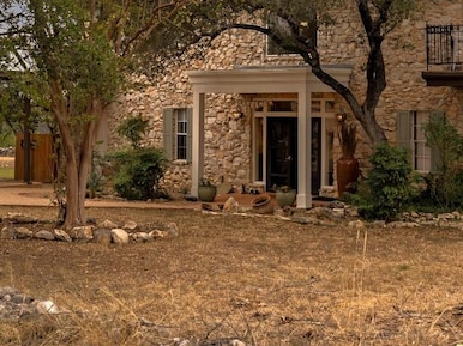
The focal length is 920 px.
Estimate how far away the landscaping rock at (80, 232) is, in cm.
1333.6
